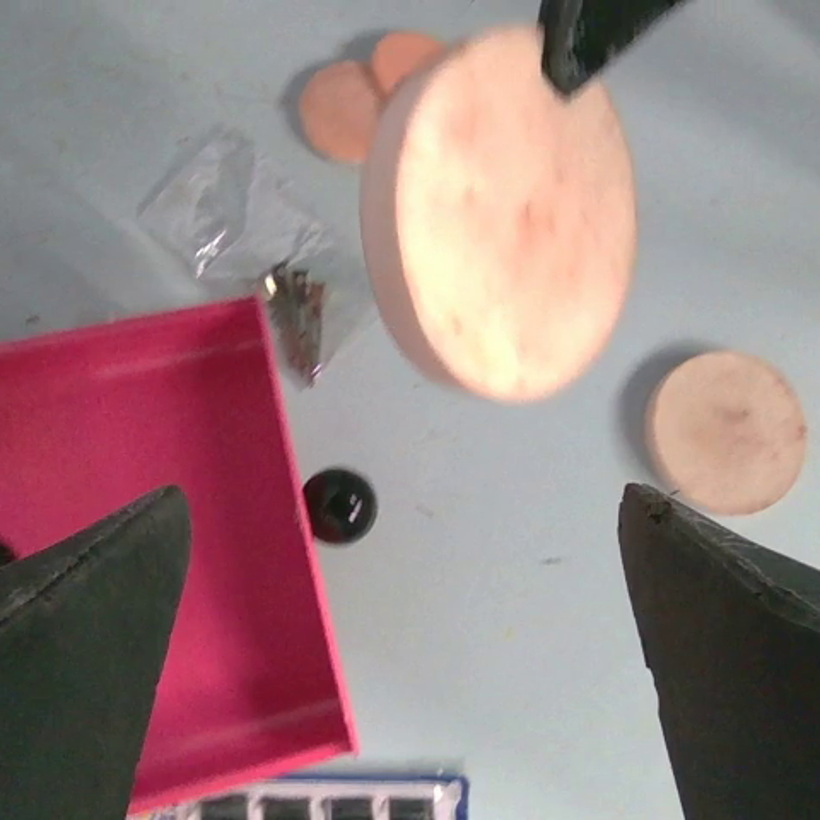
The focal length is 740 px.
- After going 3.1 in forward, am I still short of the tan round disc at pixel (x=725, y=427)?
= Yes
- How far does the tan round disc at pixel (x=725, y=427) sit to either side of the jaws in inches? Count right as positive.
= 6.7
